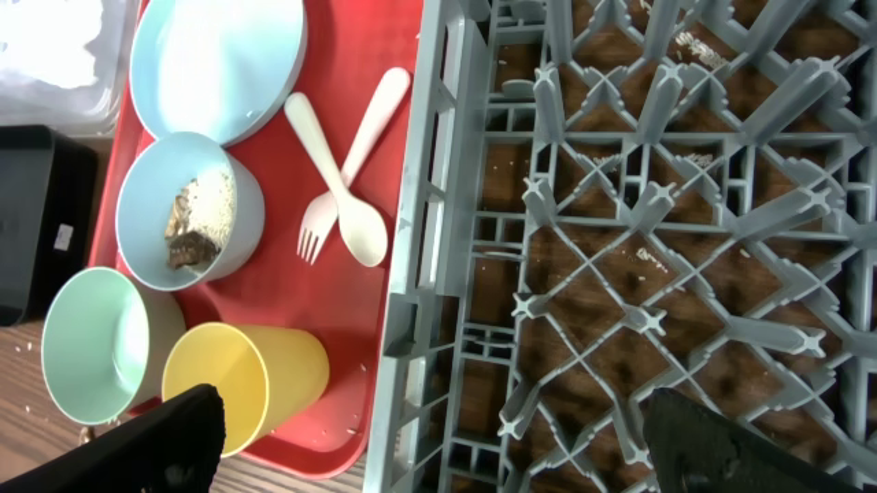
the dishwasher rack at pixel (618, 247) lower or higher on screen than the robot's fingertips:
higher
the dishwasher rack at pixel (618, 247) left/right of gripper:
right
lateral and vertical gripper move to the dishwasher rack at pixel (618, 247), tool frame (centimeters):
right 11.1, down 4.2
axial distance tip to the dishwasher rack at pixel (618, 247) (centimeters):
17.3
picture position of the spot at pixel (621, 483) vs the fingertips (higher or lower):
lower
